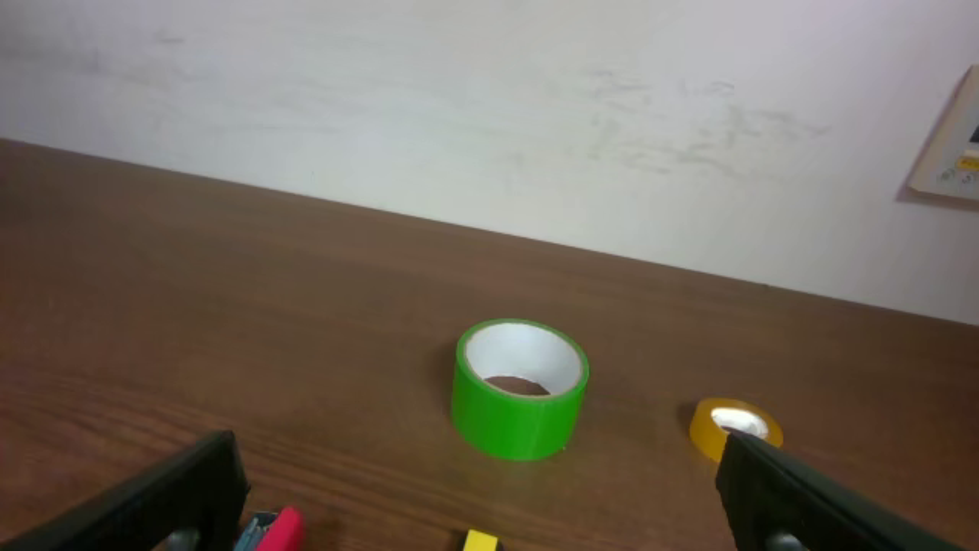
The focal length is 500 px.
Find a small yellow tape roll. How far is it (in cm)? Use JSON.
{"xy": [722, 412], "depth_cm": 35.9}
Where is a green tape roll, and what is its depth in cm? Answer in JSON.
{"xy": [517, 426], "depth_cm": 30.5}
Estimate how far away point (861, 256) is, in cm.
56.7
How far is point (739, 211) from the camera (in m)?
0.572
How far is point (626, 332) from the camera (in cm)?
46.8
